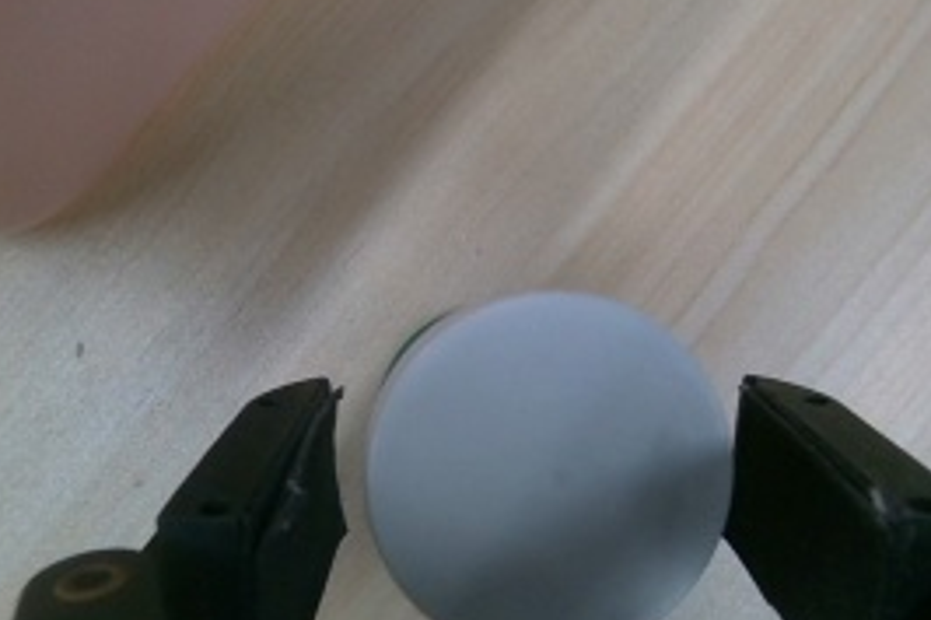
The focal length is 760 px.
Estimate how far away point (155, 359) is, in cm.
12.9
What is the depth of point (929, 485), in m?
0.071
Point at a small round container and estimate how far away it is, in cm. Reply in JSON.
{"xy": [547, 481], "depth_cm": 8.0}
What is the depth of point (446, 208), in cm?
13.2
